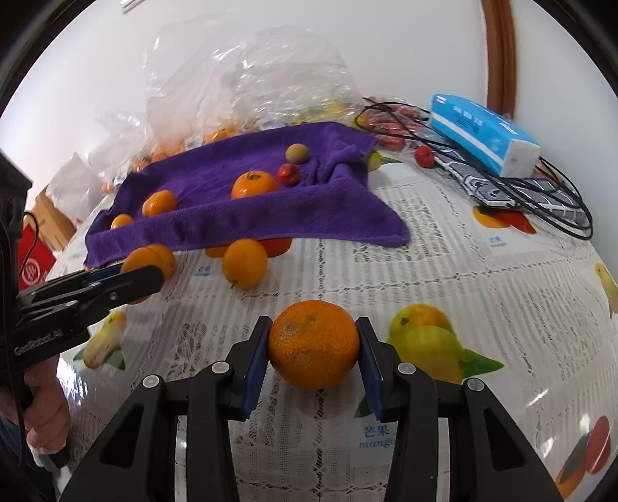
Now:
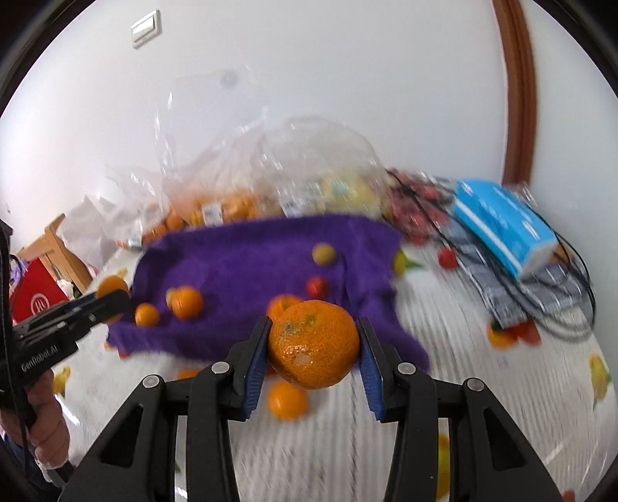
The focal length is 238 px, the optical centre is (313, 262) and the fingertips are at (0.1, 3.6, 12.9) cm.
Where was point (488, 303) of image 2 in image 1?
[471, 188]
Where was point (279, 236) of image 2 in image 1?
[256, 149]
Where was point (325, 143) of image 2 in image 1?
[298, 54]
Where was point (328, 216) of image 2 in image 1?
[303, 126]
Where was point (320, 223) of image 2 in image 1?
[296, 133]
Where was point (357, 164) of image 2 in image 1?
[330, 76]
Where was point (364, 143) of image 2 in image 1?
[335, 53]
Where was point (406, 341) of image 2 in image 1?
[380, 208]
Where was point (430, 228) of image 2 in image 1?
[405, 132]
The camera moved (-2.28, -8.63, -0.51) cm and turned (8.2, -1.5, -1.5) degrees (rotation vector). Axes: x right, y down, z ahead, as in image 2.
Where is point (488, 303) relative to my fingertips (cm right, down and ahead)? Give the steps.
Match in image 1: (471, 188)
Lens distortion: too large to triangulate
Depth ≈ 20.4 cm
Right of the camera ≈ 18.9 cm
Down from the camera ≈ 4.4 cm
From the fingertips = (right, down, depth) - fingertips = (18.9, 4.4, 20.4) - (0.1, 3.6, 12.9) = (18.8, 0.8, 7.5) cm
Between the fingers? no
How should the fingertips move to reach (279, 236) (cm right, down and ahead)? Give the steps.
Match in image 1: (256, 149)
Lens distortion: too large to triangulate
Depth ≈ 35.2 cm
Right of the camera = (x - centre x) * depth / focal length = (279 - 313) * 35.2 / 238 = -5.0 cm
Down from the camera = (y - centre y) * depth / focal length = (236 - 262) * 35.2 / 238 = -3.8 cm
From the fingertips = (right, down, depth) - fingertips = (-5.0, -3.8, 35.2) - (0.1, 3.6, 12.9) = (-5.1, -7.4, 22.3) cm
Between the fingers? no
